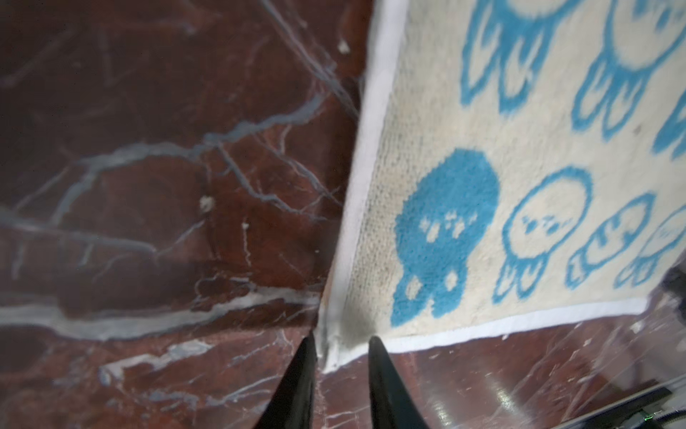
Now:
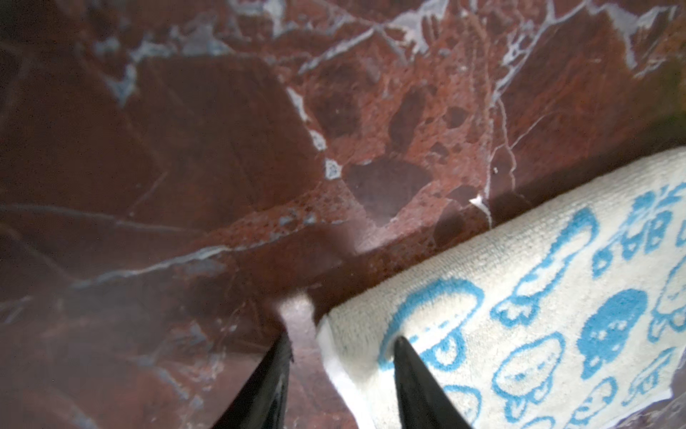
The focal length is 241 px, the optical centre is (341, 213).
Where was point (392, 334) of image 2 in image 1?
moved
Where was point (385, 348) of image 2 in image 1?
moved
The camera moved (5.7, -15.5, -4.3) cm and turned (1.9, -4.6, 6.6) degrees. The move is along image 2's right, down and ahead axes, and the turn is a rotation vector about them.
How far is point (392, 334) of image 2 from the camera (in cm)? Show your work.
Same point in image 1: it moved, so can't triangulate
Depth: about 8.7 cm
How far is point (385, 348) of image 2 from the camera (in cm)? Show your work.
Same point in image 1: it moved, so can't triangulate
Depth: about 8.7 cm
